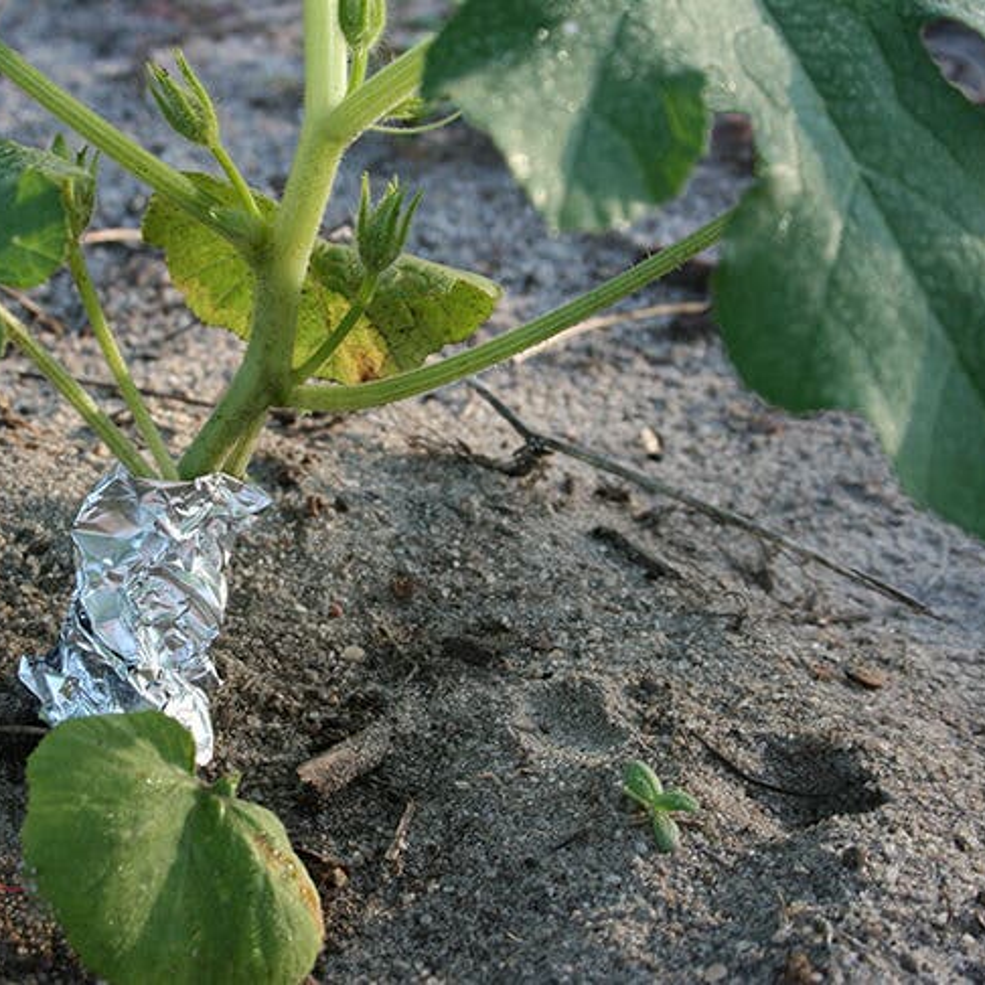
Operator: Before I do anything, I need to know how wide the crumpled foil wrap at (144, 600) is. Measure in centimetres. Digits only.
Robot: 4.5
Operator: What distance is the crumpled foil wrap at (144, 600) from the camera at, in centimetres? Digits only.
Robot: 74.5
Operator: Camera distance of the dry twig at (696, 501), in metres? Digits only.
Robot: 0.901
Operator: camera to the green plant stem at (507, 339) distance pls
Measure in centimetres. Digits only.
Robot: 72.3
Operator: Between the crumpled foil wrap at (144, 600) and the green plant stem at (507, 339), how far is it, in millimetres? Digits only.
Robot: 132
